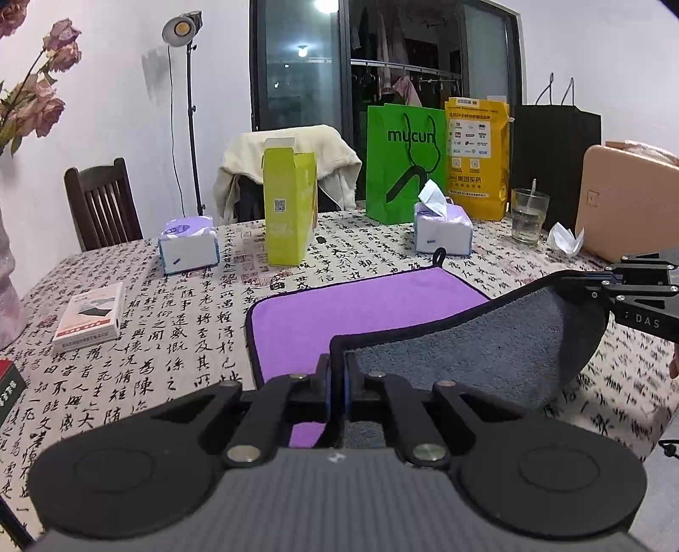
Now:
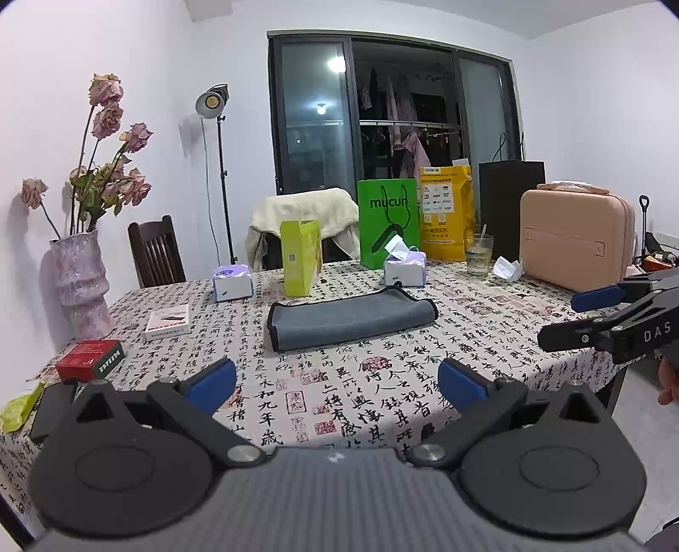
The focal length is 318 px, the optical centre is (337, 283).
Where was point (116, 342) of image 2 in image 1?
[10, 365]
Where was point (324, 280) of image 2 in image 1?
[321, 239]
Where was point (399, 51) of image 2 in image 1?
out of view
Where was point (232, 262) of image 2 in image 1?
[199, 211]
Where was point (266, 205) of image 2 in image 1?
[240, 142]
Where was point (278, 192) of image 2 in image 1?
[254, 129]
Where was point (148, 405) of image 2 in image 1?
on the gripper
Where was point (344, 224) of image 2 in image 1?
[333, 166]
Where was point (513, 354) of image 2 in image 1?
[636, 387]
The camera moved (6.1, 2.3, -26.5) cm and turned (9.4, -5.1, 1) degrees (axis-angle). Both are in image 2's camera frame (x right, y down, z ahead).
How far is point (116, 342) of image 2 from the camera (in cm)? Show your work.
In image 1: (10, 365)
Lens distortion: too large to triangulate
Depth by eye ≈ 47.0 cm
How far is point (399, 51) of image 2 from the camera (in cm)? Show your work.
In image 1: out of view, so can't triangulate
Depth by eye ≈ 230.3 cm
